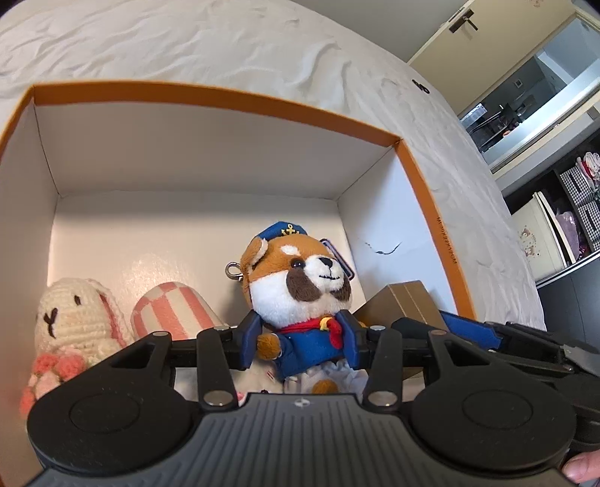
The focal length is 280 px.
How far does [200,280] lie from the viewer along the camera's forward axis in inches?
8.26

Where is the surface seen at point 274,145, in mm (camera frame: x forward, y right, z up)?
(208, -21, 82)

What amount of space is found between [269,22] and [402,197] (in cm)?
63.0

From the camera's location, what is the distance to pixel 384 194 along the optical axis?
0.841 feet

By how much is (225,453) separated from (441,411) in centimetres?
4.9

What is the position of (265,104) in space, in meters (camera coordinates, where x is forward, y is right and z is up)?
(0.167, -0.024, 0.097)

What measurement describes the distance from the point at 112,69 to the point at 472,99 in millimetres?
2660

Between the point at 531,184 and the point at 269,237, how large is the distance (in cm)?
221.8

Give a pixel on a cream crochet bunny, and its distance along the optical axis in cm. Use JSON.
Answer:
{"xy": [75, 318], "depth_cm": 10.9}

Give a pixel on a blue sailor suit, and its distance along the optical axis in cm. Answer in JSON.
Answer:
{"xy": [308, 351], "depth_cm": 12.9}

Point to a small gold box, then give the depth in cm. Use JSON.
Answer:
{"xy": [407, 304], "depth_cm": 16.5}

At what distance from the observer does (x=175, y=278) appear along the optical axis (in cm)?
20.0

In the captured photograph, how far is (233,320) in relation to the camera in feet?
0.686

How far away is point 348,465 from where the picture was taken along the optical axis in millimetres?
41

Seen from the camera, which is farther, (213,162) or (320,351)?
(213,162)

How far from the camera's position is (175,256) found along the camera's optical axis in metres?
0.207

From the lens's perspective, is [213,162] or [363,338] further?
[213,162]

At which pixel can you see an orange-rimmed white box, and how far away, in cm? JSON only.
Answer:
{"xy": [225, 96], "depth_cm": 15.1}

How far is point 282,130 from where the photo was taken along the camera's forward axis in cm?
19.4

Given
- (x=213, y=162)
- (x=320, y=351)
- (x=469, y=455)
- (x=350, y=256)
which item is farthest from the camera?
(x=350, y=256)

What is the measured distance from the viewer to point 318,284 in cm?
14.1
